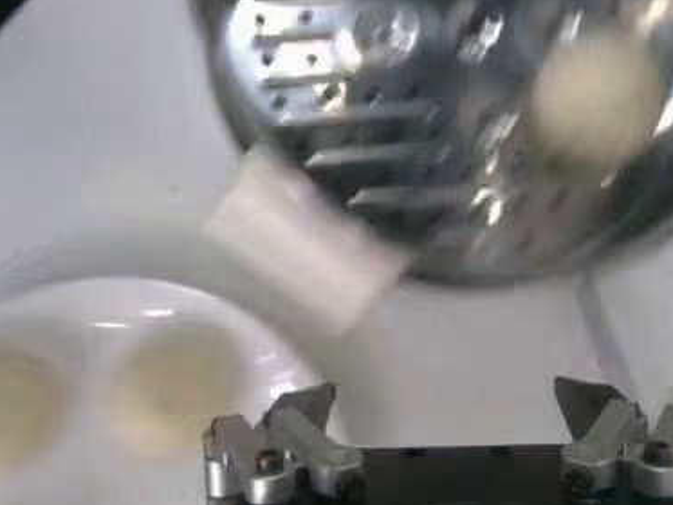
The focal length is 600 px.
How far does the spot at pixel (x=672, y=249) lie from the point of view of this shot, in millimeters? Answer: 491 mm
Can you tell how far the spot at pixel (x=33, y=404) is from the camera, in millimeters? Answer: 426 mm
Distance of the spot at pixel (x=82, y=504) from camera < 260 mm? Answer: no
